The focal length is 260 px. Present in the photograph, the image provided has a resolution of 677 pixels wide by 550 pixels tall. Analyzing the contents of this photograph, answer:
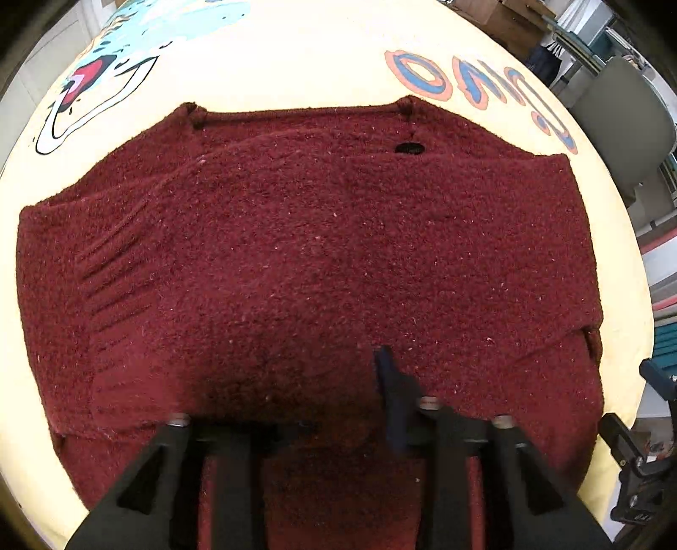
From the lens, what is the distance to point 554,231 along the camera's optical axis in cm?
14.1

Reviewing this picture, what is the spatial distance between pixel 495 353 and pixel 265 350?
116mm

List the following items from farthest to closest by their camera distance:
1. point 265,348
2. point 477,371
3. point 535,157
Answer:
1. point 535,157
2. point 477,371
3. point 265,348

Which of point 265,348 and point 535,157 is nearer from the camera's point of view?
point 265,348

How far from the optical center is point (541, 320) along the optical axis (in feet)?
0.42

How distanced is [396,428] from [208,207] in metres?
0.12

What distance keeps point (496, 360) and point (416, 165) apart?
0.383ft

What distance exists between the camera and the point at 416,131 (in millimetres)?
149

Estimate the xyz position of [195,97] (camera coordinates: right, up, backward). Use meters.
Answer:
(-0.113, 0.147, -0.140)

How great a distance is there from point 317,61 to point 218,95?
0.09 meters

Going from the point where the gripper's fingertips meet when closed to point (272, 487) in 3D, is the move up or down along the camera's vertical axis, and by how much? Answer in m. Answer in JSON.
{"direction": "down", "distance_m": 0.060}

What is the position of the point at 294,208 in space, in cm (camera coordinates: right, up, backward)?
(-2.1, 3.5, -11.3)

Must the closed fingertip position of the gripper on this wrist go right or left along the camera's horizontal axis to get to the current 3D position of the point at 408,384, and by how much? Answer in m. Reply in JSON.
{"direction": "right", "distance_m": 0.026}

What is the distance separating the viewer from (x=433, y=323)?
0.12 meters

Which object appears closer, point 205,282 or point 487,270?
point 205,282

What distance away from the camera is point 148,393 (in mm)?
88

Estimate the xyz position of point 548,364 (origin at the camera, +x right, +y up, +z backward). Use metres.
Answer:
(0.140, -0.053, -0.128)

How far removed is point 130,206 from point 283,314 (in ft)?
0.35

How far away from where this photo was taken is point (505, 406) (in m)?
0.12

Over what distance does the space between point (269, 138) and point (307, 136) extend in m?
0.02

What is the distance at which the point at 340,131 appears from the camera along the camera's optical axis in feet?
0.45

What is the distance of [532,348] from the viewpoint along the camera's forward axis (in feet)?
0.41

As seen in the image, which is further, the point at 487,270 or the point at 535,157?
the point at 535,157

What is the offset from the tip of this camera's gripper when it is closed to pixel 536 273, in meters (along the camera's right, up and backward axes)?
(0.125, 0.042, -0.002)

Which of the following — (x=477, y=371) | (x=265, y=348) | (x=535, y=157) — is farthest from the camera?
(x=535, y=157)

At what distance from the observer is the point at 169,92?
0.459 ft

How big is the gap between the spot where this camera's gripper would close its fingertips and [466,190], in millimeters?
117
